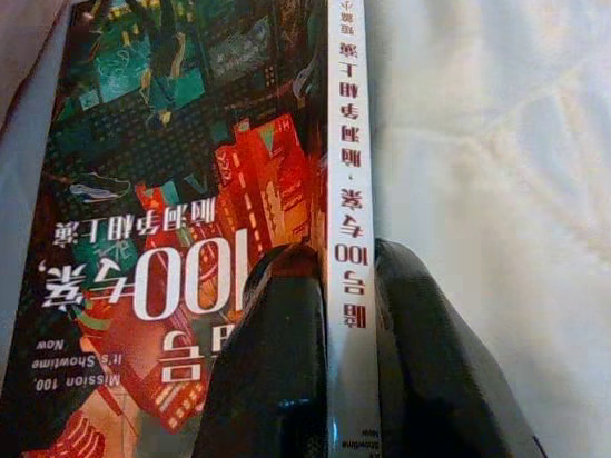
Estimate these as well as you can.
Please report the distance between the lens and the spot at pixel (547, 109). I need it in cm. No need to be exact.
13 centimeters.
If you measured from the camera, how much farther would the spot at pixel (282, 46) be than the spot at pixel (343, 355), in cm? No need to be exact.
7 centimeters.
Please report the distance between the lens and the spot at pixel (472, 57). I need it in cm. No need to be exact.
14 centimeters.
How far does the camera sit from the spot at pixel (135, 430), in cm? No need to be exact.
12 centimeters.
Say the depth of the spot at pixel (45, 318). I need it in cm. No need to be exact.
13 centimeters.
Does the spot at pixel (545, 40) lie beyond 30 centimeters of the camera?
Nope.
